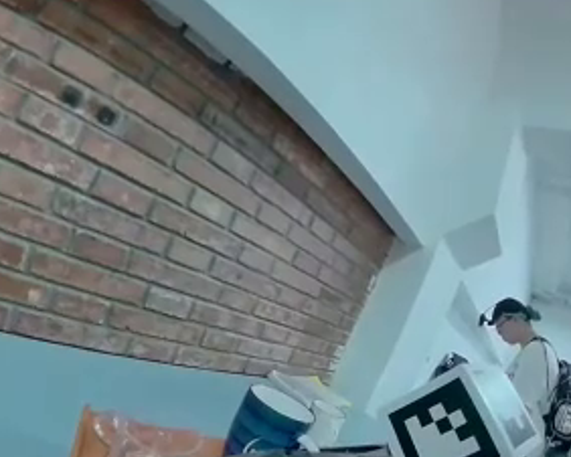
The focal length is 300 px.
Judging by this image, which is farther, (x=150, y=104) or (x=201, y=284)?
(x=201, y=284)

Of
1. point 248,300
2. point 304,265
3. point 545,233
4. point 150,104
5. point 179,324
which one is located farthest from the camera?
point 545,233

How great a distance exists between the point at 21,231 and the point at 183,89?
1.336ft

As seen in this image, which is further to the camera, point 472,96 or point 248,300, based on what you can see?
point 472,96

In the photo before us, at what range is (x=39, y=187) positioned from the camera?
457 millimetres

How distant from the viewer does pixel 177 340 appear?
665mm

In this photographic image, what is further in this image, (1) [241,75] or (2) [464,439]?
(1) [241,75]

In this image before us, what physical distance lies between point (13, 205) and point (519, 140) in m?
1.683

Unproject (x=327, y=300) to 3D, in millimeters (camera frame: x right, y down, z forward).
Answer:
(143, 242, 1018)

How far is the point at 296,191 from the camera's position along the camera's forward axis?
33.39 inches

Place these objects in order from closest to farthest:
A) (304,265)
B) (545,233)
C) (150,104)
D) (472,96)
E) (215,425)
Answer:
(215,425) → (150,104) → (304,265) → (472,96) → (545,233)

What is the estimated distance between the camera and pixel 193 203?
0.658 meters

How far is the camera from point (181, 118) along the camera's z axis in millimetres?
617

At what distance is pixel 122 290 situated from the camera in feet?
1.874

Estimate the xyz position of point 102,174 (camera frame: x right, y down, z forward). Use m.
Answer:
(-0.335, -0.112, 0.529)

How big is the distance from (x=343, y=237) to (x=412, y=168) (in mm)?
314

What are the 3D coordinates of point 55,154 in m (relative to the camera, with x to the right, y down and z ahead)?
(-0.394, -0.147, 0.470)

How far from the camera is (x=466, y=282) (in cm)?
153.1

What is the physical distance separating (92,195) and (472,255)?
4.559 ft

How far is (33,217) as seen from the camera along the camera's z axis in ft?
1.483

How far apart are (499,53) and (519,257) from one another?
2.281 meters

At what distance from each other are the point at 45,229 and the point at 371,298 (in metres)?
1.083

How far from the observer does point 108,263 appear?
549mm
